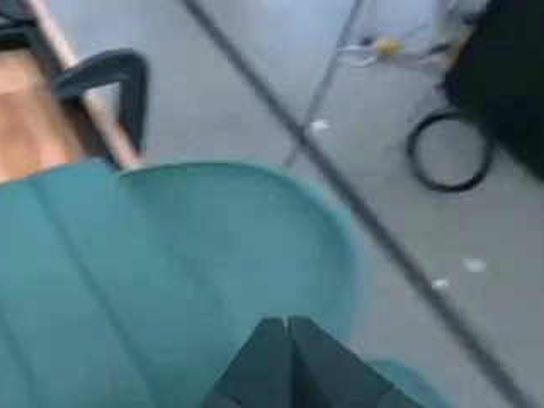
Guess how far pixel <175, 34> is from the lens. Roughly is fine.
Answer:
2.1 metres
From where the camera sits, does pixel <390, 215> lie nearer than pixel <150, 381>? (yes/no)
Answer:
No
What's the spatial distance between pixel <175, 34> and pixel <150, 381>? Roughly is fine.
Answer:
2.2 metres
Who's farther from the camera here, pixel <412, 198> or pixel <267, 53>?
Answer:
Pixel <267, 53>
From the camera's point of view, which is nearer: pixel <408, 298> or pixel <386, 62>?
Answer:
Pixel <408, 298>
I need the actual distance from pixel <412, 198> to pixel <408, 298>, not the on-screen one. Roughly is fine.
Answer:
0.4 metres
